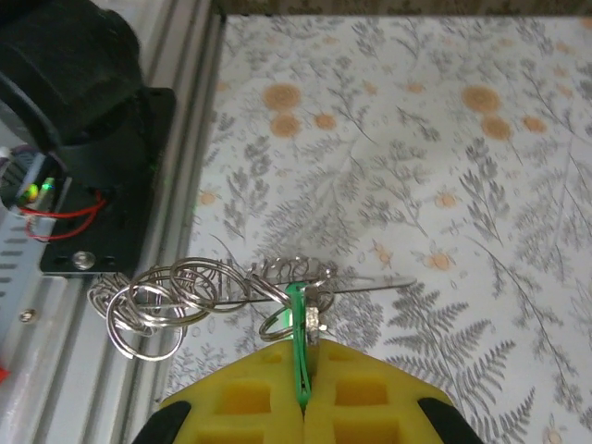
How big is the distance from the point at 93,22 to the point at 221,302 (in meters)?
0.18

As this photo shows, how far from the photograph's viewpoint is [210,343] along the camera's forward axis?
0.24 meters

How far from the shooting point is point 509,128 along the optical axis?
1.133 ft

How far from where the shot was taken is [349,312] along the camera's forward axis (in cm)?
25.6

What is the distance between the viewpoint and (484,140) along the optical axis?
33.8 centimetres

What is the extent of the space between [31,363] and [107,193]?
13.0 cm

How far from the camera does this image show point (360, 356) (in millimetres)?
80

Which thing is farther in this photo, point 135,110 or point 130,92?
point 135,110

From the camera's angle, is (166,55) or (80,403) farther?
(166,55)

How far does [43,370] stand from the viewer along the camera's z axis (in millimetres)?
235

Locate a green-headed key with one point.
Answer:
(297, 328)

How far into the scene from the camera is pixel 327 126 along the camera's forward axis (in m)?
0.35

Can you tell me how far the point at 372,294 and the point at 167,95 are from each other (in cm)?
27.5

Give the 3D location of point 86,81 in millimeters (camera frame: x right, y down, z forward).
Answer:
(-119, -78, 201)

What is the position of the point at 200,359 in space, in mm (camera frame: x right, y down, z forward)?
(-66, 92, 240)

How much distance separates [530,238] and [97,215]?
34.4 cm

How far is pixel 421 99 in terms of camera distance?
1.197ft

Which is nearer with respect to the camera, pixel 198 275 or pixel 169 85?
pixel 198 275
